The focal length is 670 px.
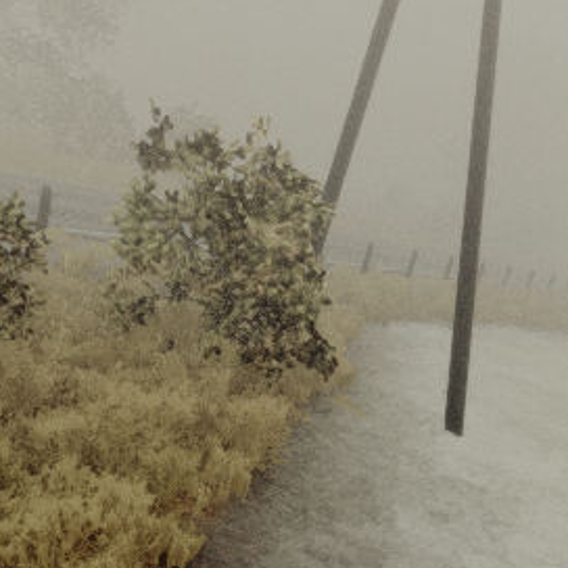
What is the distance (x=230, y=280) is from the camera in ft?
26.6

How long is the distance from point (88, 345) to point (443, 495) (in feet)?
14.7

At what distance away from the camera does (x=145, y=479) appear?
524 centimetres

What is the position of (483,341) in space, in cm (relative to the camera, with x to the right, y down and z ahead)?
(524, 155, 1697)

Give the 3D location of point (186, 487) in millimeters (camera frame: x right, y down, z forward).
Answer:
(-817, 1766, 5633)

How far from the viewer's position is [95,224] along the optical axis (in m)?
15.7

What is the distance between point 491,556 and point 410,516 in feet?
2.94

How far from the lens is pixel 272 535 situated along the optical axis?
552 cm

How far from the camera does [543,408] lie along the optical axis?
12186 millimetres

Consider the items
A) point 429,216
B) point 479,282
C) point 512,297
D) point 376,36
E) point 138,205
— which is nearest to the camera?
point 138,205

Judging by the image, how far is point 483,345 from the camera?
1646 centimetres

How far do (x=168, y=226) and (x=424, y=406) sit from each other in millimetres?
4872

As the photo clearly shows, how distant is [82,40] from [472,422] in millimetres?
23440

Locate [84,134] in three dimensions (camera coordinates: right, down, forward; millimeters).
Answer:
(-8483, -6194, 31383)

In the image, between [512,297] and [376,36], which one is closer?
[376,36]

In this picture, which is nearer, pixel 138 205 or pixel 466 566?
pixel 466 566

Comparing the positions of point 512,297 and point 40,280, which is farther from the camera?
point 512,297

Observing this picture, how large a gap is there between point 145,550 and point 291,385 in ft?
14.3

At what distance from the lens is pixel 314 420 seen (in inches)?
330

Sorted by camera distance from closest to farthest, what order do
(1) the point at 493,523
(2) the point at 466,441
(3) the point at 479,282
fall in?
1. (1) the point at 493,523
2. (2) the point at 466,441
3. (3) the point at 479,282
